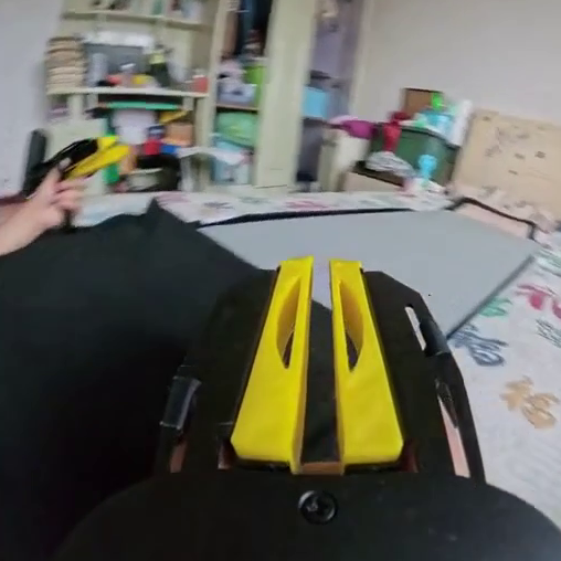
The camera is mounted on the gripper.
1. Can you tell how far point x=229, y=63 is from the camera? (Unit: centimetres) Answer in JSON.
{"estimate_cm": 324}
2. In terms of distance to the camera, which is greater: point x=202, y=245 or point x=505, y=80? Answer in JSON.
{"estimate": "point x=505, y=80"}
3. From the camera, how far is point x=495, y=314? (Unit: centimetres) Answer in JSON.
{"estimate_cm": 62}
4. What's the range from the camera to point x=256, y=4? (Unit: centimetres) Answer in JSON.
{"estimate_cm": 302}
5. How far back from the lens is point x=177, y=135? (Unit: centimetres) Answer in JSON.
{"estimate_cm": 340}
